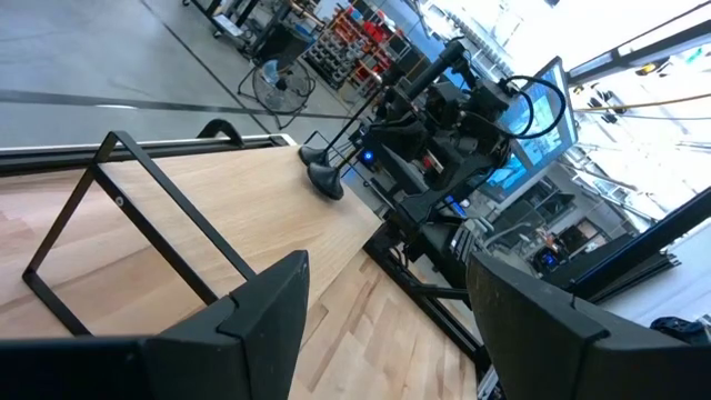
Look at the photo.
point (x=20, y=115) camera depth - 1.39 metres.
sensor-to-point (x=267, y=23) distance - 3.26 metres.
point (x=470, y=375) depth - 0.67 metres.
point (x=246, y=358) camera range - 0.06 metres.
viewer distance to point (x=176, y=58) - 2.50 metres.
